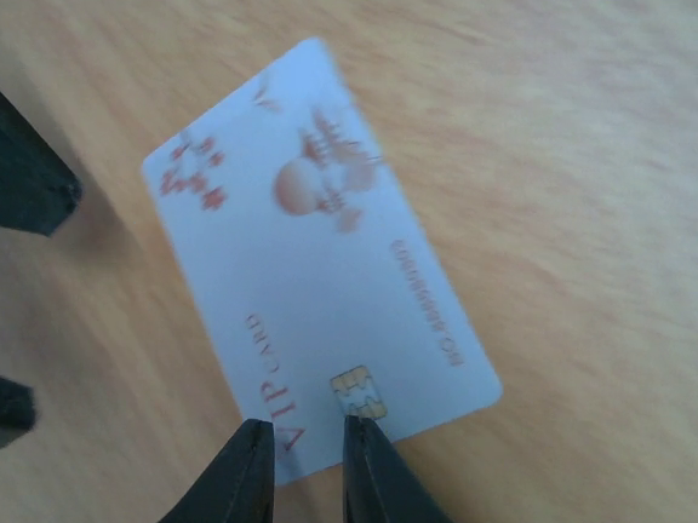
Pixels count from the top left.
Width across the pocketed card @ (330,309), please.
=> 5.4 centimeters
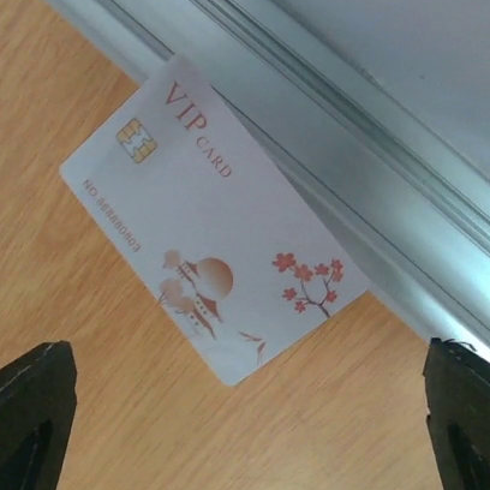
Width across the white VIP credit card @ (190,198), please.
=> 5.3 centimeters
